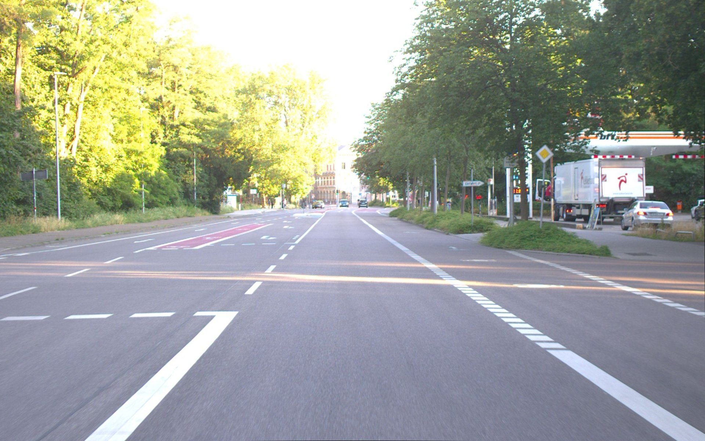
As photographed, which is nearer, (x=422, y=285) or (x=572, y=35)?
(x=422, y=285)

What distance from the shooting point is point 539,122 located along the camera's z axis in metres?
41.8

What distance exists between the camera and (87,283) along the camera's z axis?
22977mm

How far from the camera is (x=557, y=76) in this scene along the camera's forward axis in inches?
1644

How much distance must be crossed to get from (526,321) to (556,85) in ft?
84.3

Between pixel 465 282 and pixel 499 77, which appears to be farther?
pixel 499 77

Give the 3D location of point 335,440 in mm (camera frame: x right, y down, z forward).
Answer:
(-95, 1426, 8059)

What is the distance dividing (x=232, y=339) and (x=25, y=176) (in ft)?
155

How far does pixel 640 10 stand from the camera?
135ft

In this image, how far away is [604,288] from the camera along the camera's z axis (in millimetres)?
21880

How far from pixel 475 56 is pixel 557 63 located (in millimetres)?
2697

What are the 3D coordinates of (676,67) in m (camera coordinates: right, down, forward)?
(10.80, -4.89, 41.64)

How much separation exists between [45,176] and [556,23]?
1367 inches

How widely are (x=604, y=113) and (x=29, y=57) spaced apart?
36273 mm

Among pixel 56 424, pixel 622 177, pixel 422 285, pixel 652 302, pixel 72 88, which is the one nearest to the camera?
pixel 56 424

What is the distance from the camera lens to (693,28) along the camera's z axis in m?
37.2

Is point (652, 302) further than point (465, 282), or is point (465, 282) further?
point (465, 282)

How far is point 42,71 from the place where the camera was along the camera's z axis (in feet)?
231

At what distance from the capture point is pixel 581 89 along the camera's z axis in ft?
136

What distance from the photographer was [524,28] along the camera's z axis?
40.0 m

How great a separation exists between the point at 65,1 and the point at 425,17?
3119 centimetres

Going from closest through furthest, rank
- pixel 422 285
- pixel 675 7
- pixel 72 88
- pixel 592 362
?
pixel 592 362 → pixel 422 285 → pixel 675 7 → pixel 72 88

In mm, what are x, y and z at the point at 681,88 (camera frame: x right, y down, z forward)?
(11086, -4250, 42094)
